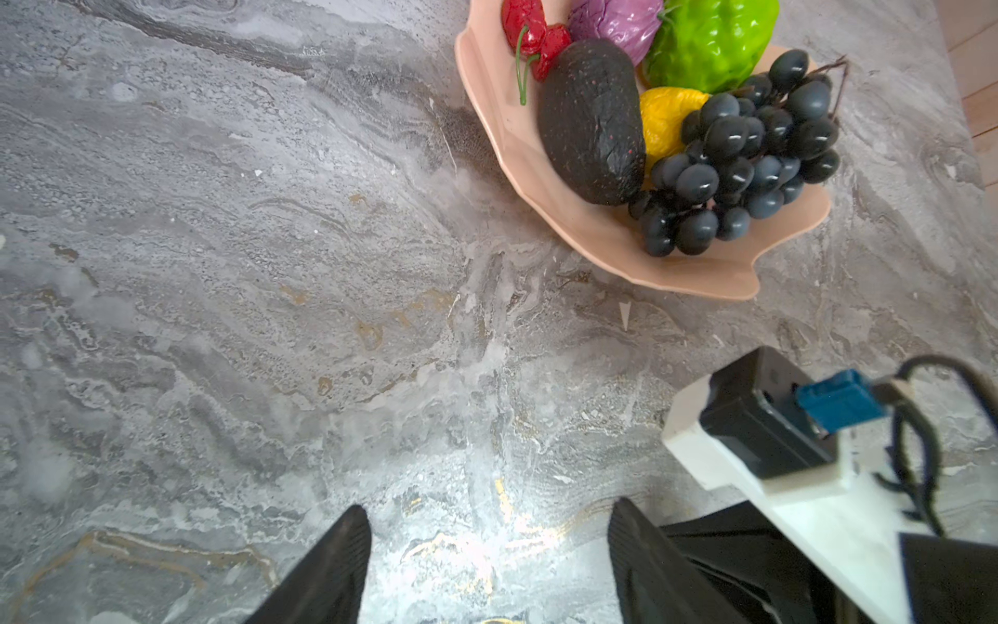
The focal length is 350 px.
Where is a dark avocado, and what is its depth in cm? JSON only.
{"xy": [591, 120], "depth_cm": 19.5}
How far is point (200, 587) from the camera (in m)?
0.16
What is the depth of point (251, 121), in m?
0.19
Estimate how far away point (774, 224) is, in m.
0.22
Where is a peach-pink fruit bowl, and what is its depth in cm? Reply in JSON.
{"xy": [674, 271], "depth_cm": 20.5}
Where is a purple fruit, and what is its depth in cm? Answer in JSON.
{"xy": [614, 22], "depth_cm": 20.5}
